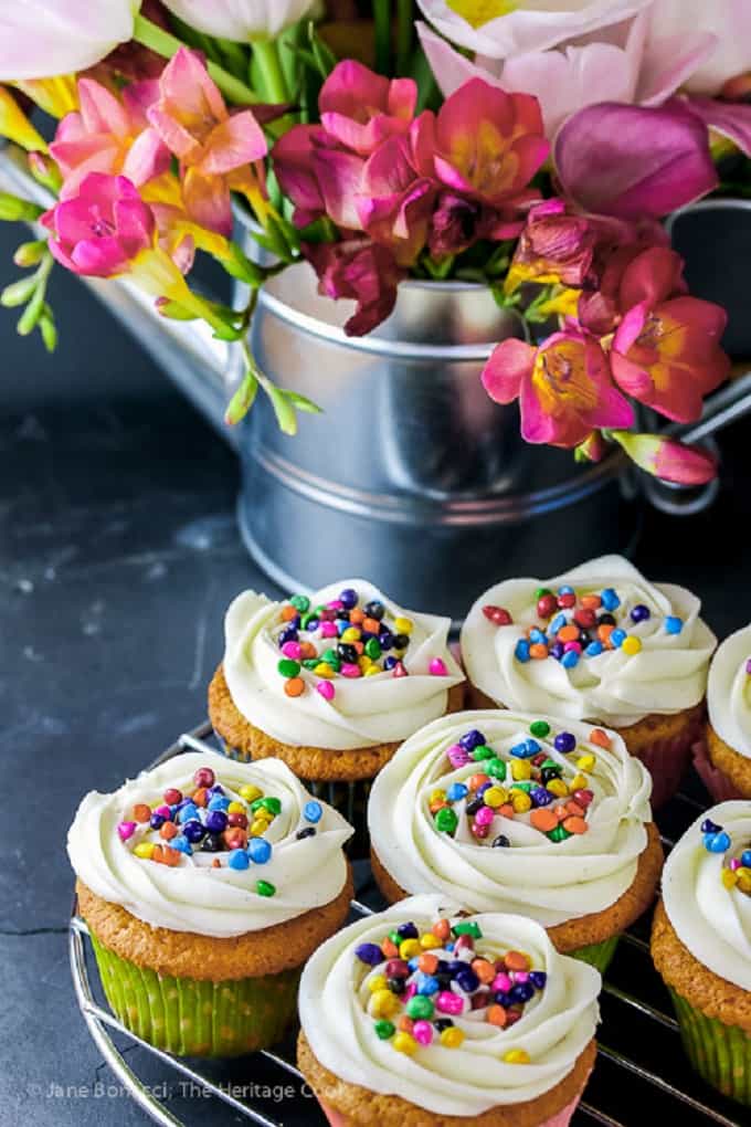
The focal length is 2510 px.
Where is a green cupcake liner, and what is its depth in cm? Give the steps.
Position in the image: (197, 1007)
Edges: (105, 993), (289, 1020)
Size in pixels = √((289 - 105)² + (1020 - 993)²) = 186 px
Physical size ≈ 4.8 cm
Distance from the camera = focal length × physical size / size in pixels = 2510 × 4.8 / 186 = 64.8 cm
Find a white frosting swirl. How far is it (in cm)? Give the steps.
Position in the image: (482, 1040)
Edges: (299, 1009), (594, 1029)
Size in pixels = √((594 - 299)² + (1029 - 1009)²) = 296 px
Physical size ≈ 7.1 cm
Distance from the camera = focal length × physical size / size in pixels = 2510 × 7.1 / 296 = 60.2 cm
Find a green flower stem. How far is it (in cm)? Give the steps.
Position in the image: (171, 49)
Edges: (134, 23), (256, 102)
Size in pixels = √((256 - 134)² + (102 - 23)²) = 145 px
Physical size ≈ 3.9 cm
Distance from the camera = focal length × physical size / size in pixels = 2510 × 3.9 / 145 = 67.5 cm
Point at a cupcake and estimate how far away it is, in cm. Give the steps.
Position in the image: (208, 899)
Edges: (191, 1055), (223, 757)
Size in pixels = √((223 - 191)² + (1055 - 757)²) = 300 px
Physical size ≈ 7.7 cm
Distance from the camera = focal length × physical size / size in pixels = 2510 × 7.7 / 300 = 64.4 cm
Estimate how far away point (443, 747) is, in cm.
68.1
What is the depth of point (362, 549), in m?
0.781
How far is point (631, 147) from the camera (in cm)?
66.4
